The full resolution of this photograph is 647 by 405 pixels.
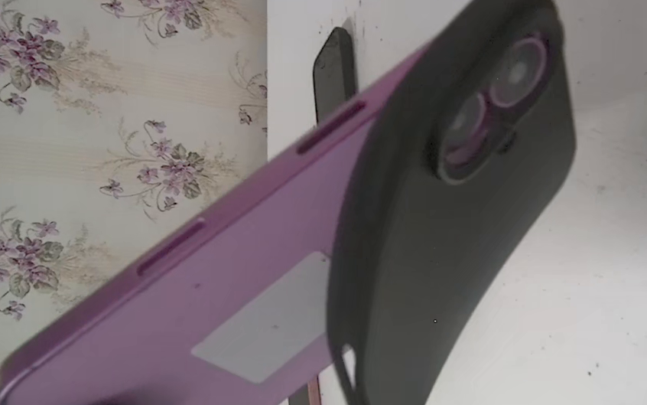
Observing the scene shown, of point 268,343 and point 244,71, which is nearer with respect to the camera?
point 268,343

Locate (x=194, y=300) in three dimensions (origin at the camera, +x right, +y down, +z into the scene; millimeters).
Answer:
(-27, 21, 118)

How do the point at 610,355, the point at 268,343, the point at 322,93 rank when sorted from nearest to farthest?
1. the point at 268,343
2. the point at 610,355
3. the point at 322,93

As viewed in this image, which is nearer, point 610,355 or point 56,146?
point 610,355

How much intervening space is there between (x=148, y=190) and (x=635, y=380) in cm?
66.4

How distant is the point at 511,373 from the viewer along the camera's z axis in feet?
0.87

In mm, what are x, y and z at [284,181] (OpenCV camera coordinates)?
(-7, -4, 110)

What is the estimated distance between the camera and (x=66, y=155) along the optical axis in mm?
721

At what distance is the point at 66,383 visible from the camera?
120mm

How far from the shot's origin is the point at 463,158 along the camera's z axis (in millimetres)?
111

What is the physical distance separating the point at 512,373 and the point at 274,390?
6.67 inches

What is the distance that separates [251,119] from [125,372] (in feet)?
2.30

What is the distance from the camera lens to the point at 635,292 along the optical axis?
198 mm

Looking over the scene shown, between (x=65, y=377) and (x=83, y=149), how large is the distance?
26.00 inches

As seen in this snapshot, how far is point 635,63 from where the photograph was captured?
0.21 meters

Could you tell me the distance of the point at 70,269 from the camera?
27.71 inches

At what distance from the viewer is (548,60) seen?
0.11 m

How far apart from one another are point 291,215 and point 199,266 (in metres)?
0.02

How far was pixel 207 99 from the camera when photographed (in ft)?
2.59

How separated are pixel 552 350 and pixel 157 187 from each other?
615 mm

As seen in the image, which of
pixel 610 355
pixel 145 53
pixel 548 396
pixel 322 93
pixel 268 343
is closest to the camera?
pixel 268 343

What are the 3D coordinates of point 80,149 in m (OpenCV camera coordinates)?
(-0.295, -0.055, 0.726)

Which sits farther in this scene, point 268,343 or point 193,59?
point 193,59
